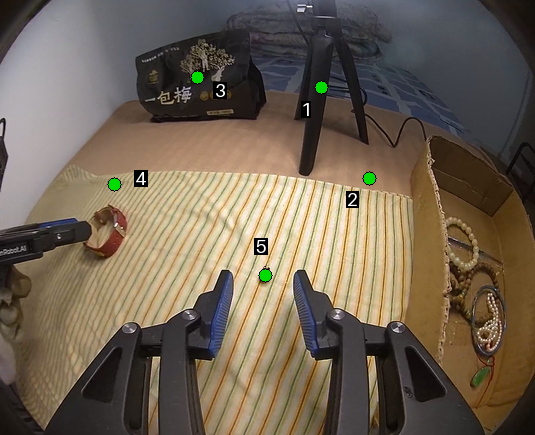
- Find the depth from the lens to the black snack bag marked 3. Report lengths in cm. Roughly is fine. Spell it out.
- twenty-five centimetres
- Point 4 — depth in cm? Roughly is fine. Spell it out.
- twenty-three centimetres
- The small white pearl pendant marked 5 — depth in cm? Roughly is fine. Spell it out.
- fifteen centimetres
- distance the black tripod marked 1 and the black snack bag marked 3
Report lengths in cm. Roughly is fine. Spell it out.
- twenty-one centimetres
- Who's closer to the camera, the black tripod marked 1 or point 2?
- the black tripod marked 1
